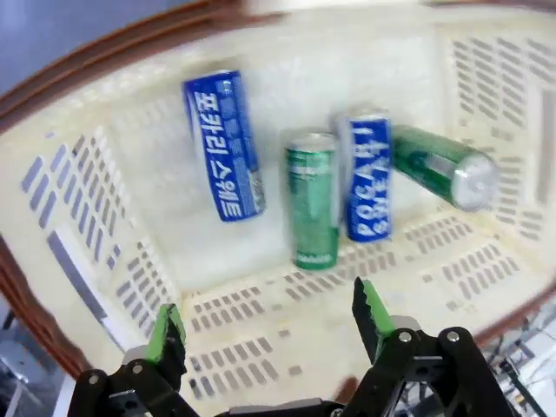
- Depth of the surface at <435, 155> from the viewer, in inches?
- 9.3 in
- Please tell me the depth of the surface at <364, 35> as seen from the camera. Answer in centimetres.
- 26.9 cm
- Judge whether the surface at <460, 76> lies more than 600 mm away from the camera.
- no
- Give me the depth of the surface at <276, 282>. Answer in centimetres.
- 34.2 cm
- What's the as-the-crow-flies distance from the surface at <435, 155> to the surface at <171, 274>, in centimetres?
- 29.8 cm
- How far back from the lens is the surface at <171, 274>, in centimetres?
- 34.1 cm
